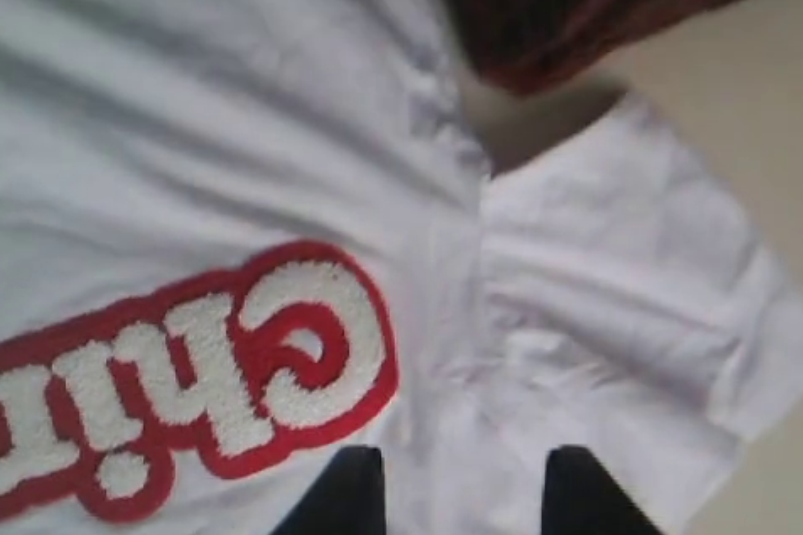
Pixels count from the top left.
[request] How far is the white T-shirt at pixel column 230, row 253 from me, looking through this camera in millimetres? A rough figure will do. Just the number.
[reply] 354
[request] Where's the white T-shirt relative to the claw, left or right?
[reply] left
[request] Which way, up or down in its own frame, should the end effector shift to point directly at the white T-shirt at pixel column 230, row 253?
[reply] down
